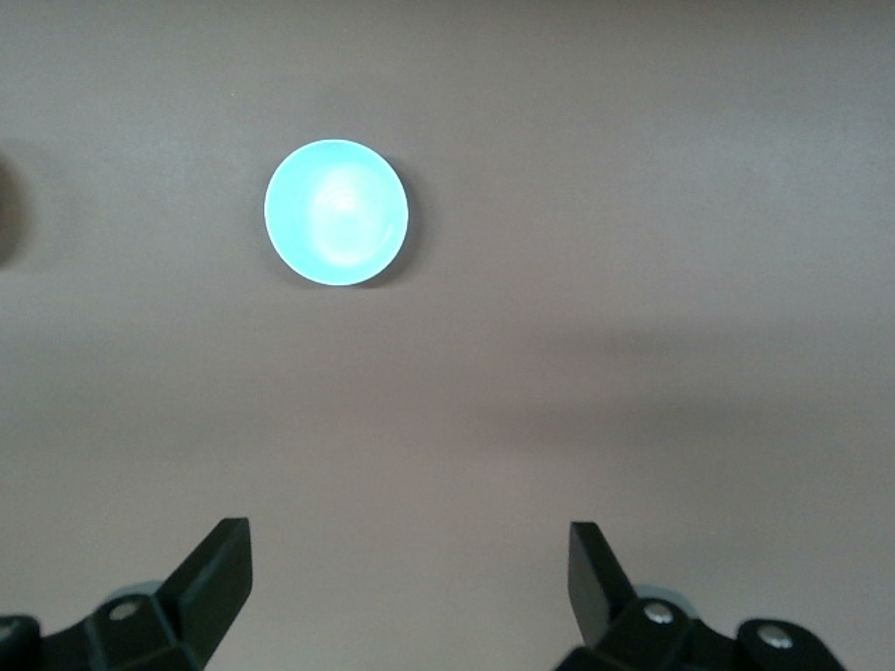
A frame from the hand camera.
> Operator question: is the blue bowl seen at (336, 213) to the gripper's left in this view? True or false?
true
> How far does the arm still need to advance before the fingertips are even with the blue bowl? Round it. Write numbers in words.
thirty-four centimetres
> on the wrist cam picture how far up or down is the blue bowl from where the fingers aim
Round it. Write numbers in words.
thirteen centimetres up
